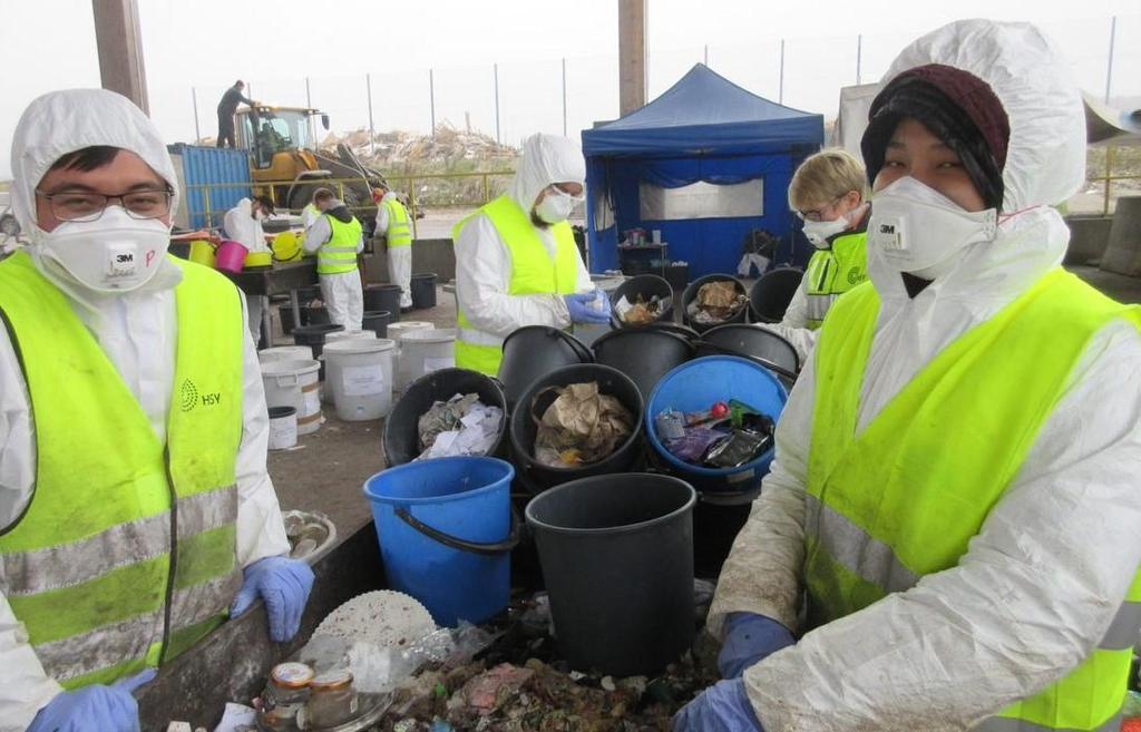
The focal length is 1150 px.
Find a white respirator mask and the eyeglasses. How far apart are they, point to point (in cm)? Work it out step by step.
White respirator mask: pixel (107, 250), depth: about 136.2 cm
Eyeglasses: pixel (100, 202), depth: about 140.0 cm
Gap in the image plane: about 6.7 cm
Depth gap = 140.0 - 136.2 = 3.8 cm
Straight-line distance = sqrt(gap in the image plane^2 + depth gap^2) = sqrt(6.7^2 + 3.8^2) = 7.7 cm
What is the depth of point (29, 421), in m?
1.29
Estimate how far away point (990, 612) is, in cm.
105.1
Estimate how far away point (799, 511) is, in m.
1.38
